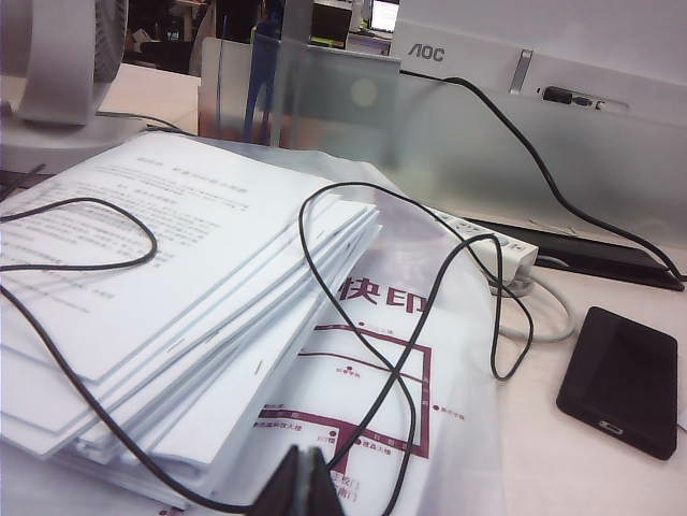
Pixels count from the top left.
Distance of point [352, 457] from the lens (millimeters)? 255
For this image, determine the depth of point [587, 70]. (in millimeters) 757
How far is point [575, 92] from where the picture was taken (millimeters)? 772
Please estimate how far point [587, 70] lies from point [668, 160]. (in millimeters) 195
Does point [615, 178] lie beyond 400 mm of the camera? Return a boolean. True
